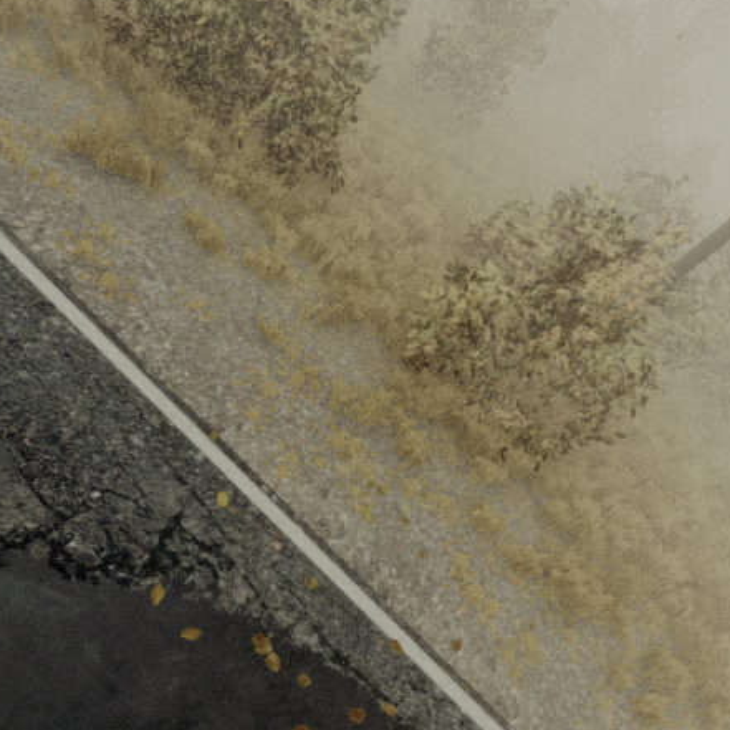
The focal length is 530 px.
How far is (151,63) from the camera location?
936 cm

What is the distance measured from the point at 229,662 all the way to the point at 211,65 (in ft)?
27.2

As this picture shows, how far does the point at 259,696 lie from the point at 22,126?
683 cm

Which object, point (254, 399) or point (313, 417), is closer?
point (254, 399)

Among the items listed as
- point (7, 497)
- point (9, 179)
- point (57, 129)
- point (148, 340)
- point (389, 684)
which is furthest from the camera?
point (57, 129)

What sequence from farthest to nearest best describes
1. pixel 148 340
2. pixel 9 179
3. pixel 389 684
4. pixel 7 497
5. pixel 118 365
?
pixel 9 179 → pixel 148 340 → pixel 118 365 → pixel 389 684 → pixel 7 497

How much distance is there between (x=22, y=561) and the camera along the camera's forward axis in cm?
344

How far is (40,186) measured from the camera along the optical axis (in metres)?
6.13

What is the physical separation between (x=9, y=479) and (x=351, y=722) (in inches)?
128

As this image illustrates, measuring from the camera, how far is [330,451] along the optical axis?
592cm

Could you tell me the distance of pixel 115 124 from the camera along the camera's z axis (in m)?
6.51

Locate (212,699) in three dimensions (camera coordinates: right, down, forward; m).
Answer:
(-1.10, 2.41, 3.51)

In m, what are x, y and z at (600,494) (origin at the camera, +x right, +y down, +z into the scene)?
(3.78, 2.13, 8.52)

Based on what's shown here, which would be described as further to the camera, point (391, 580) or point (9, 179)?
point (9, 179)

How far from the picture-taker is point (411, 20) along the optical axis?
775 inches

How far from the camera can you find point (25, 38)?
25.4ft

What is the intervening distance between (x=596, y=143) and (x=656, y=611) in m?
21.9

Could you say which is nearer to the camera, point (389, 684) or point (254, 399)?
point (389, 684)

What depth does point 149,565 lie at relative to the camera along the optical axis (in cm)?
389

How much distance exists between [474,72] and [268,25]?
9.10m

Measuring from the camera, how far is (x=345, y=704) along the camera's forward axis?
400 cm

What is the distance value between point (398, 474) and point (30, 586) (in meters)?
3.94

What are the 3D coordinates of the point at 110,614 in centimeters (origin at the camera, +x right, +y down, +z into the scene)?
(-182, 178, 351)
